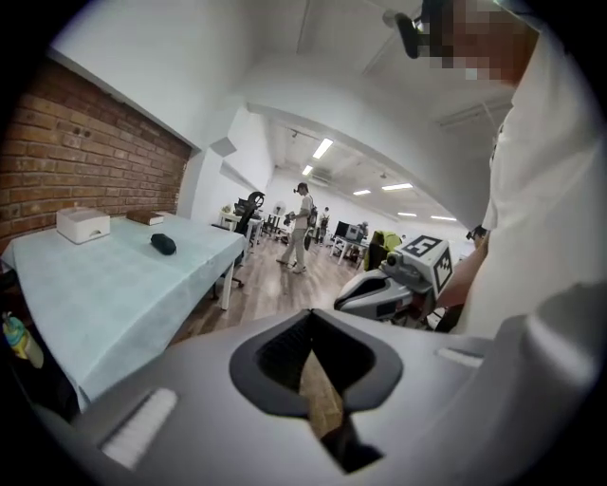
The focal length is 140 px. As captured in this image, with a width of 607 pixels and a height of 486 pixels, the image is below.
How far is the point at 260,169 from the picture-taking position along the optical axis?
355.9 centimetres

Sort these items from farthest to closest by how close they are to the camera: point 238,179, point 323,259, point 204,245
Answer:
point 323,259
point 238,179
point 204,245

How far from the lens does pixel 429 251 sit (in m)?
0.173

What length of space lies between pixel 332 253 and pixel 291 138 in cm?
366.6

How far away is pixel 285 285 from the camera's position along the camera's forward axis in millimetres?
2066

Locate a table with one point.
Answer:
(96, 295)

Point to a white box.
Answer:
[82,225]

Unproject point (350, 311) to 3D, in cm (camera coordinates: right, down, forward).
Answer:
(5.9, 9.5, 17.3)

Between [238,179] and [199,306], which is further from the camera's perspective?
[238,179]

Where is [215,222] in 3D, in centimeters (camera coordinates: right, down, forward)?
(-142.8, -27.9, 203.4)

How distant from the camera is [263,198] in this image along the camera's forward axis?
4.747 feet

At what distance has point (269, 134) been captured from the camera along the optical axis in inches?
126.67

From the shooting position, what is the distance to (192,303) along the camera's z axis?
0.423m

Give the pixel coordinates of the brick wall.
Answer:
[77, 157]

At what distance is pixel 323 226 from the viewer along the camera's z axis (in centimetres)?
512.1

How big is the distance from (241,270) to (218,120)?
1973 millimetres

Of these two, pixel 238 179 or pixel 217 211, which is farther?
pixel 238 179

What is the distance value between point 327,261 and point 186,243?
362.8 cm

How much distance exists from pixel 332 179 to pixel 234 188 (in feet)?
12.058

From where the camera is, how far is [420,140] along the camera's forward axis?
1.588m
